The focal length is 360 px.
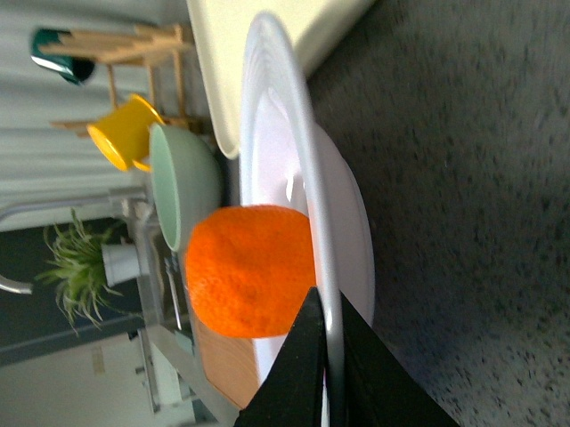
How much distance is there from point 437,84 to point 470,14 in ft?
0.08

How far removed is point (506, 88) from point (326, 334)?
0.326 ft

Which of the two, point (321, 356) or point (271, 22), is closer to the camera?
point (321, 356)

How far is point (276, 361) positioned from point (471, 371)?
0.11m

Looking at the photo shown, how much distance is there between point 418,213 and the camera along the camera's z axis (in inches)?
6.06

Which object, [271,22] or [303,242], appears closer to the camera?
[271,22]

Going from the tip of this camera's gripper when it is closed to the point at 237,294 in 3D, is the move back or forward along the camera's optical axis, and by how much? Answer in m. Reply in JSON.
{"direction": "forward", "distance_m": 0.049}

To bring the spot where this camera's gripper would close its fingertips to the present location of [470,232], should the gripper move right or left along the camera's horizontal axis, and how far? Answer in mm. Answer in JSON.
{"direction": "right", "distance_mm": 62}

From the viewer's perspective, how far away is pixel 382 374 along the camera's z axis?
6.8 cm

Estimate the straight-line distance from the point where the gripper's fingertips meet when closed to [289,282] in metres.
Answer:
0.05

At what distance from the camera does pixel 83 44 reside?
0.49 m

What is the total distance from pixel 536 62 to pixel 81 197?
3.907ft

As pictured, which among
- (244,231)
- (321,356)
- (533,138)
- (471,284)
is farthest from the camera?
(244,231)

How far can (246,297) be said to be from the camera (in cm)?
15.0

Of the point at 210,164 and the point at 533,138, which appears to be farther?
the point at 210,164

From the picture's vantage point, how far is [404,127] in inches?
6.06

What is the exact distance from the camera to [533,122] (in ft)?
0.36

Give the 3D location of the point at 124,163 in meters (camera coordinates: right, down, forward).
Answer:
(-0.211, -0.072, 0.463)

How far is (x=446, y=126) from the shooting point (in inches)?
5.35

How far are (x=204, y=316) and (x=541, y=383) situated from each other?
13.0 centimetres

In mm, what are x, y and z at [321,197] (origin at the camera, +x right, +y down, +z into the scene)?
(8, -5, 80)

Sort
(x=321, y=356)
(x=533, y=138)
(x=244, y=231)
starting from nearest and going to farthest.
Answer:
(x=321, y=356) < (x=533, y=138) < (x=244, y=231)

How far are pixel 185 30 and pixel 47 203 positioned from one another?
2.802 ft

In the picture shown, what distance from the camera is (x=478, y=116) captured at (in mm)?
124

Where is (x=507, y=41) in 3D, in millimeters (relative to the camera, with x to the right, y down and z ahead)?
(71, -57, 112)

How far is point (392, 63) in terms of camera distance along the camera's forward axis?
0.15 m

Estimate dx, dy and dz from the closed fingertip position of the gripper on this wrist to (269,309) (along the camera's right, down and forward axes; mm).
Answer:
(-15, 17, 52)
